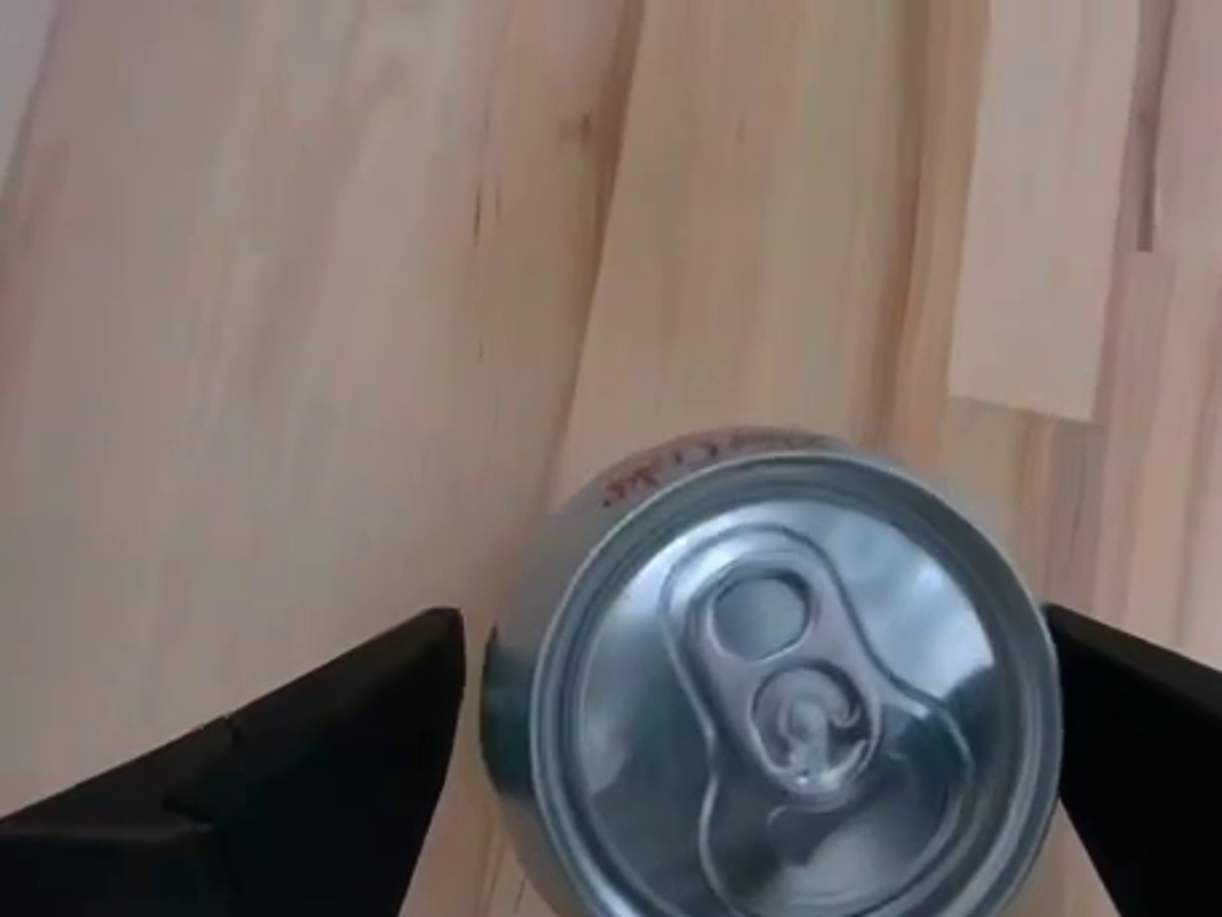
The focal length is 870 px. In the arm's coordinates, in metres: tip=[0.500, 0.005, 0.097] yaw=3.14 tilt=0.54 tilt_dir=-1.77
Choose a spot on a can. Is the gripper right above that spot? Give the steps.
Can: pixel (773, 701)
Spot straight below the gripper: (751, 636)
Gap right in the image ~ -0.003 m
Gap up in the image ~ -0.006 m
Image right, in the arm's axes = (cos(yaw), sin(yaw)) = (cos(3.14), sin(3.14)) = (-1.000, 0.002)
Image up, in the arm's axes = (-sin(yaw), cos(yaw)) = (-0.002, -1.000)
Move = gap right * image right + gap up * image up = -0.003 * (-1.000, 0.002) + (-0.006) * (-0.002, -1.000) = (0.003, 0.006) m
Goal = tip + move = (0.500, 0.005) + (0.003, 0.006) = (0.503, 0.011) m
Length of the move = sqrt(0.003**2 + 0.006**2) = 0.007 m
Lined up (within 0.02 m)? 0.007 < 0.02, so yes
